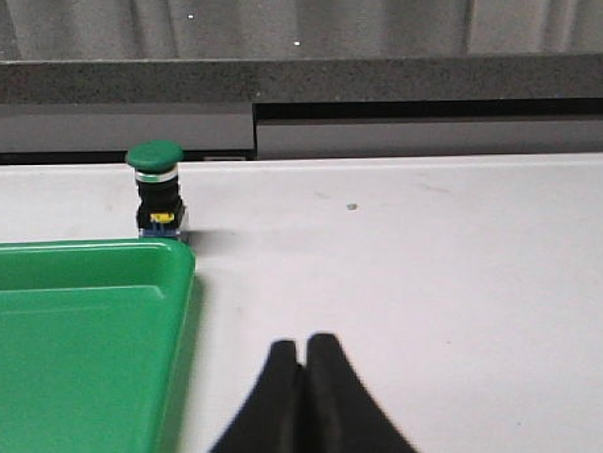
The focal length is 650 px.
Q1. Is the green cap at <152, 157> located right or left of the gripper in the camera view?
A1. Left.

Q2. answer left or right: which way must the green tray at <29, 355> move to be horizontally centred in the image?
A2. Right.

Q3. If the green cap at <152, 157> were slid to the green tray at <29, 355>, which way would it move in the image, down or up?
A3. Down.

